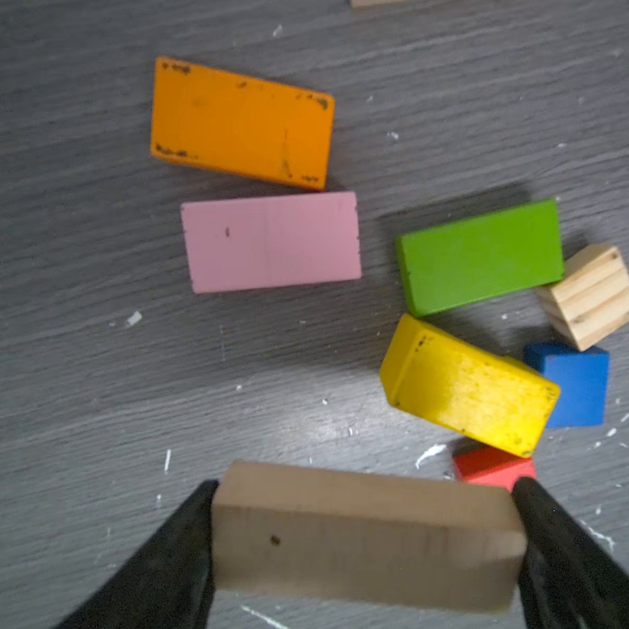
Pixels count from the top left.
In a camera coordinate system whose z axis points into the scene, would the loose coloured blocks sit at a higher z than the tan bar?
Answer: yes
If the image's left-right axis were kept as is, which side of the tan bar would the loose coloured blocks be on: right or left?
Answer: right
If I want to set a napkin beside the loose coloured blocks on the side away from the tan bar, which side of the loose coloured blocks is that in the image, right or left?
Answer: right
Suppose a lens blur is added that grows stronger with distance from the camera. Which of the loose coloured blocks or the tan bar would be less blurred?
Answer: the tan bar
